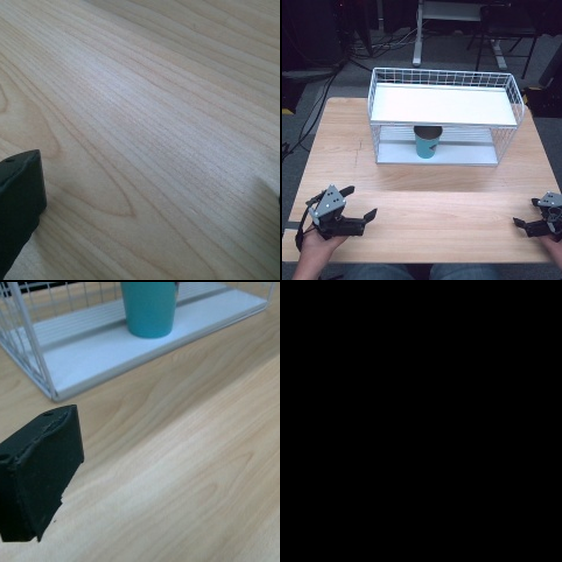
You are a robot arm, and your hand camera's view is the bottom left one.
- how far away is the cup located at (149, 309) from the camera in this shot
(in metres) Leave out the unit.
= 0.293
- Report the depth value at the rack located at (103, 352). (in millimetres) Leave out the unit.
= 306
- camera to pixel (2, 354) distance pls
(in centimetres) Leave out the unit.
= 33.4
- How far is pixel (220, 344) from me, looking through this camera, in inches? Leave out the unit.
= 13.6
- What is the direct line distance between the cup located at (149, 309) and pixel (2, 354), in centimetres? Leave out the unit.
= 18.8
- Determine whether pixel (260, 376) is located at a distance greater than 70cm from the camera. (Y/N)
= N
